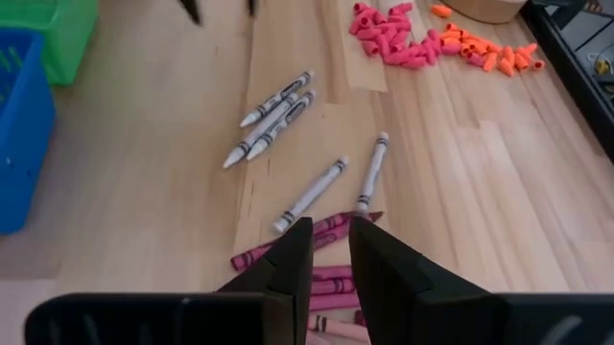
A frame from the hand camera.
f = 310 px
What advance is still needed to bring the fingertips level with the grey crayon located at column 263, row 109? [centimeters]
Estimated 15.5 centimeters.
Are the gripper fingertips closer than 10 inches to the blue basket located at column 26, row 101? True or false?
true
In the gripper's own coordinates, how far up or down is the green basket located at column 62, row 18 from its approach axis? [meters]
It's 0.079 meters up in the gripper's frame.
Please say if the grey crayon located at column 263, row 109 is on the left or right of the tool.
Should be left.
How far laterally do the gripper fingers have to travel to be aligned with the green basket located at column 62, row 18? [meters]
Approximately 0.158 meters left.
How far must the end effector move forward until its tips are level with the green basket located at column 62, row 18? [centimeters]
That'd be 11.2 centimeters.
